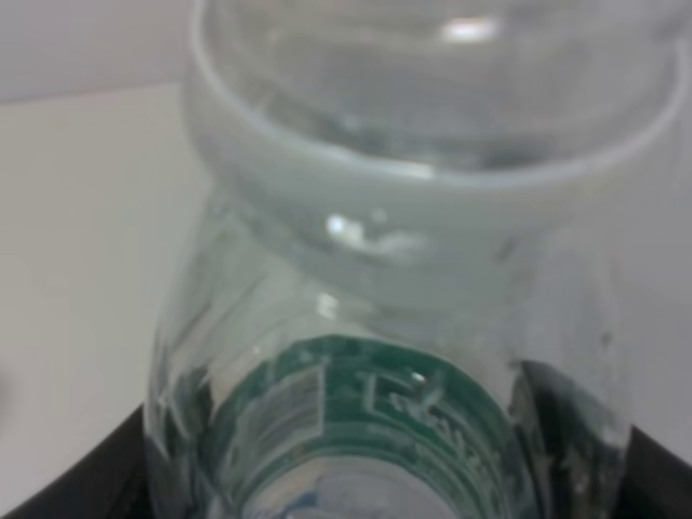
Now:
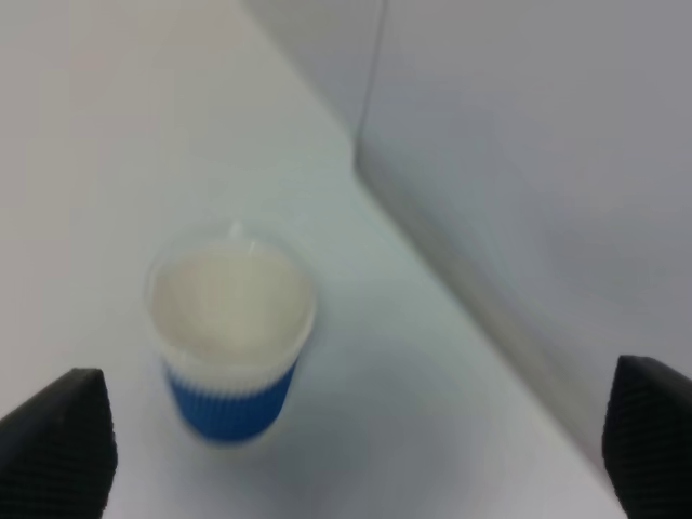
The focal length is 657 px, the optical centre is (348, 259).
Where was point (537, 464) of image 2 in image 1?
out of view
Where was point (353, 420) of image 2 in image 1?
out of view
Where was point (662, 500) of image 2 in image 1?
on the gripper
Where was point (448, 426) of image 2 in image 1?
out of view
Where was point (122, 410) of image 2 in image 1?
out of view
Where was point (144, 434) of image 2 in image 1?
out of view
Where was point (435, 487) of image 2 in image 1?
out of view
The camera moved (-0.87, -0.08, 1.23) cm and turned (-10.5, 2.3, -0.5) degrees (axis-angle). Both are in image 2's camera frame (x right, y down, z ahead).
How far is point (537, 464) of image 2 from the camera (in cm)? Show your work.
In image 1: out of view, so can't triangulate
Estimated depth ~ 38.2 cm
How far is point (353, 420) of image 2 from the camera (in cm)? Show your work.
In image 1: out of view, so can't triangulate
Estimated depth ~ 38.3 cm
